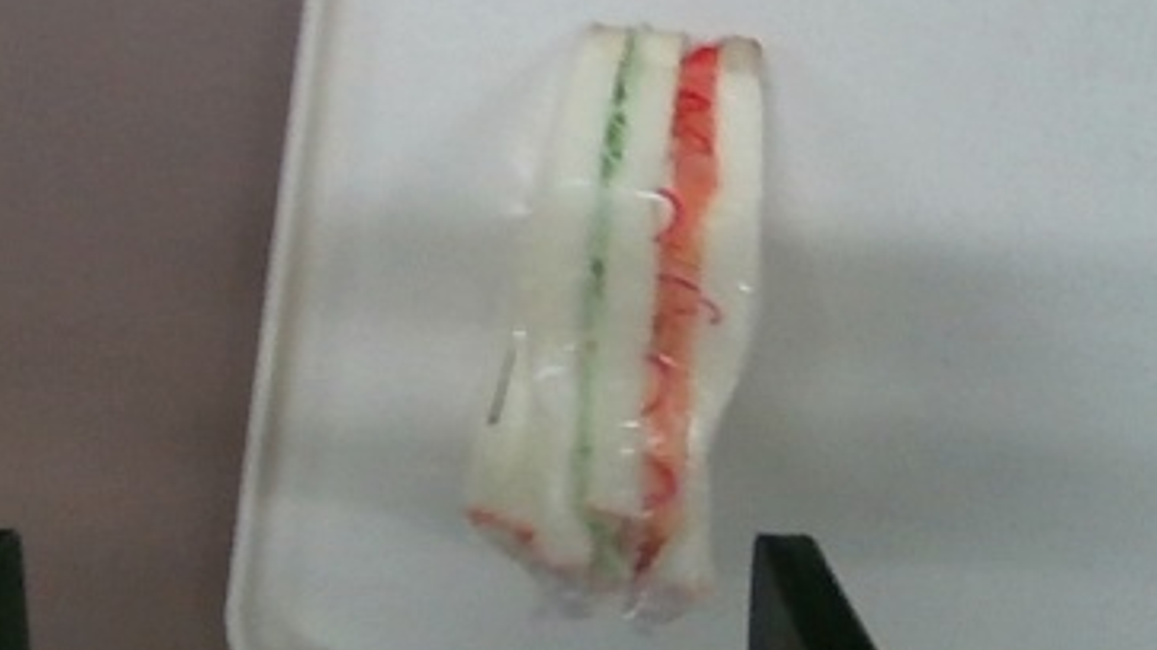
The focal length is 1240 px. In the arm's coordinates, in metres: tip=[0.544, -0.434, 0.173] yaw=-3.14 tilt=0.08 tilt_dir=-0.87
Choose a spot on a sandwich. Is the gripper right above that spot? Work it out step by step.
Sandwich: pixel (629, 317)
Going straight down, the gripper lands at: (476, 275)
Gap right in the picture: about 0.038 m
Gap up in the picture: about 0.002 m
Picture right, in the arm's axes = (cos(yaw), sin(yaw)) = (cos(-3.14), sin(-3.14)) = (-1.000, -0.002)
Picture up, in the arm's axes = (-sin(yaw), cos(yaw)) = (0.002, -1.000)
Move = gap right * picture right + gap up * picture up = 0.038 * (-1.000, -0.002) + 0.002 * (0.002, -1.000) = (-0.038, -0.002) m
Goal = tip + move = (0.544, -0.434) + (-0.038, -0.002) = (0.506, -0.436) m
Length of the move = sqrt((-0.038)^2 + (-0.002)^2) = 0.038 m
Lined up (within 0.02 m)? 0.038 >= 0.02, so no
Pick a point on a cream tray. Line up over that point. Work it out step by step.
Cream tray: pixel (1053, 199)
Going straight down, the gripper lands at: (476, 275)
Gap right in the picture: about 0.156 m
Gap up in the picture: about 0.021 m
Picture right, in the arm's axes = (cos(yaw), sin(yaw)) = (cos(-3.14), sin(-3.14)) = (-1.000, -0.002)
Picture up, in the arm's axes = (-sin(yaw), cos(yaw)) = (0.002, -1.000)
Move = gap right * picture right + gap up * picture up = 0.156 * (-1.000, -0.002) + 0.021 * (0.002, -1.000) = (-0.156, -0.021) m
Goal = tip + move = (0.544, -0.434) + (-0.156, -0.021) = (0.388, -0.455) m
Length of the move = sqrt((-0.156)^2 + (-0.021)^2) = 0.157 m
Lined up already (within 0.02 m)? 0.157 >= 0.02, so no
